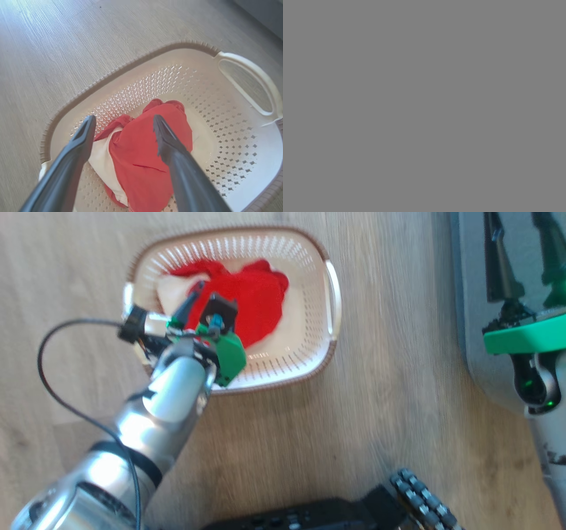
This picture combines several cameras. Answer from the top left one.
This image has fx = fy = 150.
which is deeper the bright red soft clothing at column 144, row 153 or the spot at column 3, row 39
The spot at column 3, row 39
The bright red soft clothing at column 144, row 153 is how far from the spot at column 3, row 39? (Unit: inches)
23.3 in
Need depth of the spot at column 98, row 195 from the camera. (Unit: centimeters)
24.2 cm
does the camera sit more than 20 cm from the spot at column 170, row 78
Yes
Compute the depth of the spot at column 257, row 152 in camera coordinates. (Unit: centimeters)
21.8 cm
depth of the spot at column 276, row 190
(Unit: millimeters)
165 mm
